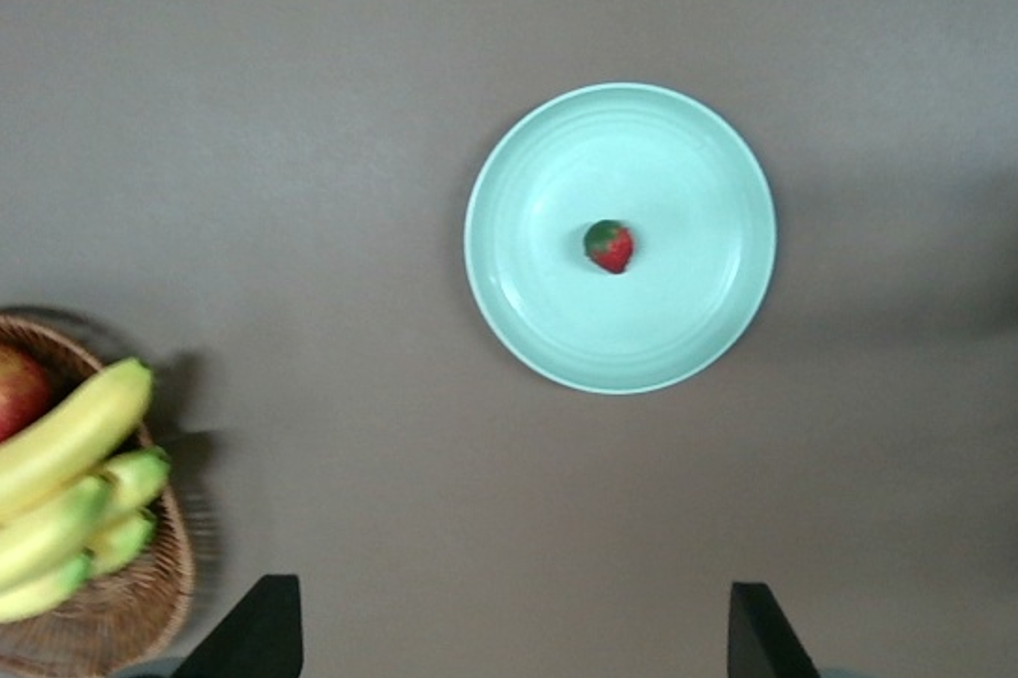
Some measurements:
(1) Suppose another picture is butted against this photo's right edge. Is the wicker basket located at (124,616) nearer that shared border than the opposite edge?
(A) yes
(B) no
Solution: (B)
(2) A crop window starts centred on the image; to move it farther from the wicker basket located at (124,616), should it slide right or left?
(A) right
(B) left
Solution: (A)
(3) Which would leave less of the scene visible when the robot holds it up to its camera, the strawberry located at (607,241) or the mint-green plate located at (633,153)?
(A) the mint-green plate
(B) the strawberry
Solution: (A)
